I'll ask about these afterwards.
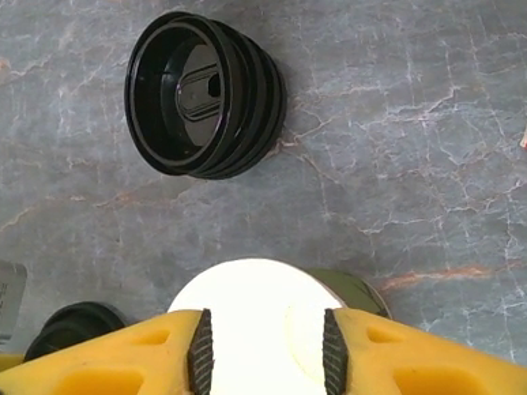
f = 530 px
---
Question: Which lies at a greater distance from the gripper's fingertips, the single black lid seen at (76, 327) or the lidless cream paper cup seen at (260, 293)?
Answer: The single black lid

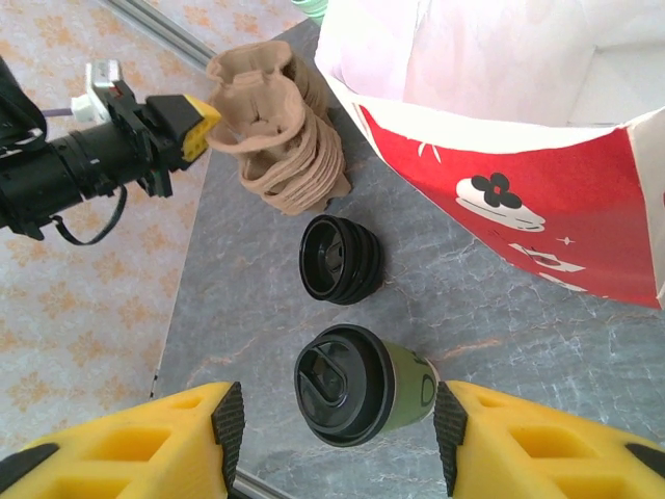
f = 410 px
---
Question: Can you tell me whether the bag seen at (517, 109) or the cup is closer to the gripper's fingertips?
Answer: The cup

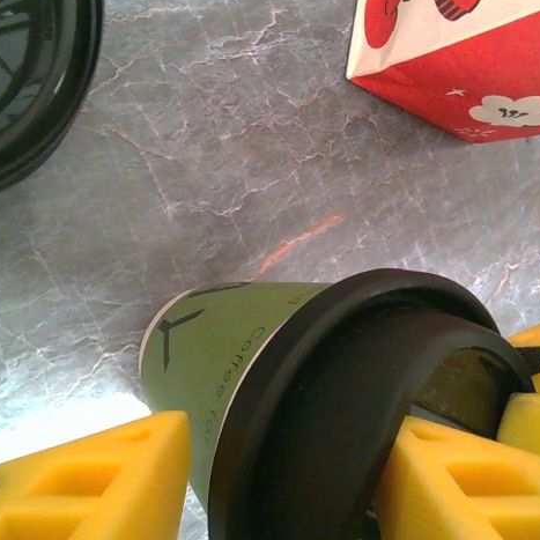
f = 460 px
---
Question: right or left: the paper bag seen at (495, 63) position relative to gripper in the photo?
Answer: Right

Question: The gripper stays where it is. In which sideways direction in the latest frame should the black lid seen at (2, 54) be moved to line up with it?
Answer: Right

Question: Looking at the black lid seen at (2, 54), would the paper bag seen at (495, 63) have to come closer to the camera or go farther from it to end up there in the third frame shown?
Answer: Closer

